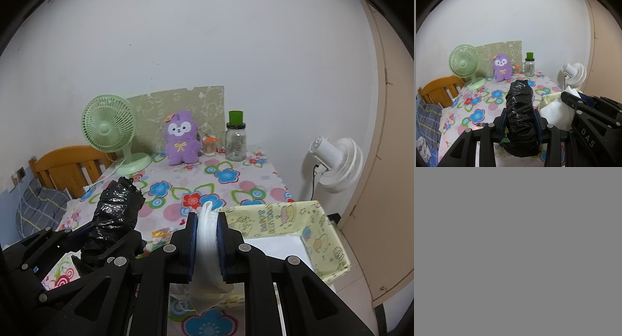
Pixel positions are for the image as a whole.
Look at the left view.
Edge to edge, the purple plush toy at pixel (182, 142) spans 0.125 metres.
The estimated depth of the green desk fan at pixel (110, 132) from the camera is 0.451 metres.
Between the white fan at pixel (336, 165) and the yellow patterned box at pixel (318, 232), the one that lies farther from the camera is the white fan.
